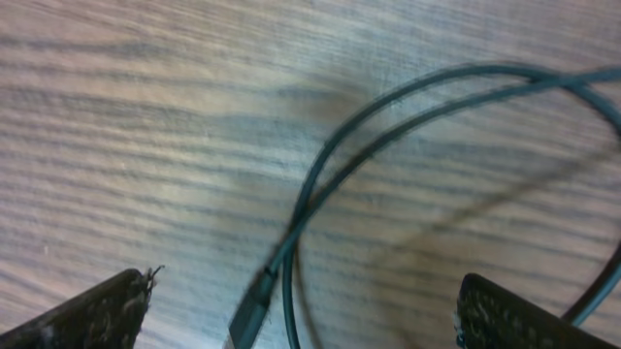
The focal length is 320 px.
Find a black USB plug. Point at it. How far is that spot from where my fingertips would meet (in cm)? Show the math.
Where the fingertips would meet: at (307, 288), depth: about 9.5 cm
Black USB plug: at (248, 318), depth: about 14.3 cm
Forward = object depth - fingertip depth = 14.3 - 9.5 = 4.8 cm
Right of the fingertips: about -2.7 cm
Down from the fingertips: about 3.1 cm
Straight-line distance = sqrt(forward^2 + right^2 + down^2) = sqrt(4.8^2 + (-2.7)^2 + 3.1^2) = 6.3 cm
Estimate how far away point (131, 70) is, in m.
0.133
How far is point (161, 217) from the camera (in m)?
0.141
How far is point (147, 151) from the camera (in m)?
0.138
